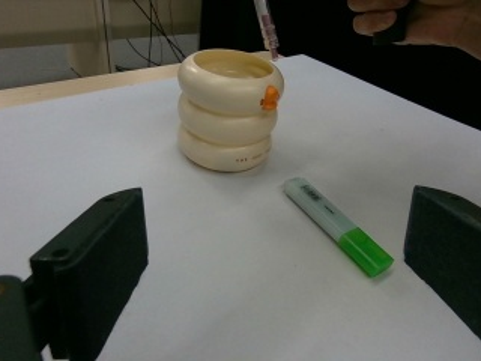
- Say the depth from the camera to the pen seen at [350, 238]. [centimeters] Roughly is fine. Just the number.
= 27
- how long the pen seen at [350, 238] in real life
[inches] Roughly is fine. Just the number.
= 5
